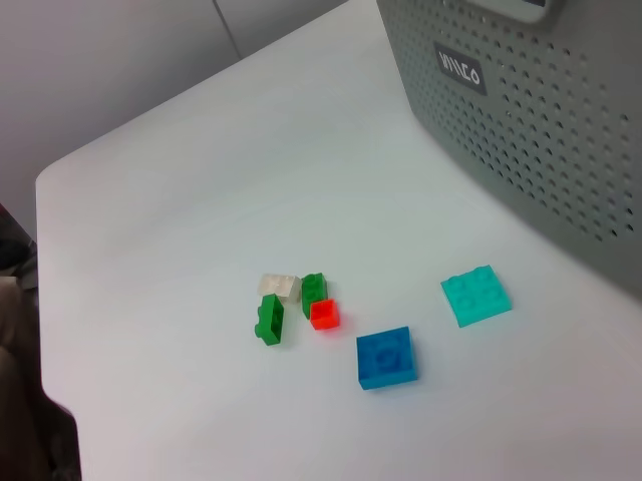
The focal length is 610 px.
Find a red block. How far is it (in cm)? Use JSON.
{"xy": [324, 313], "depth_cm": 39.3}
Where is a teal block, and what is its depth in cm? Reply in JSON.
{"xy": [477, 298], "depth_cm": 35.8}
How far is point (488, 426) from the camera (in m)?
0.31
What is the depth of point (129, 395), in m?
0.41
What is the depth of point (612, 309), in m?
0.33
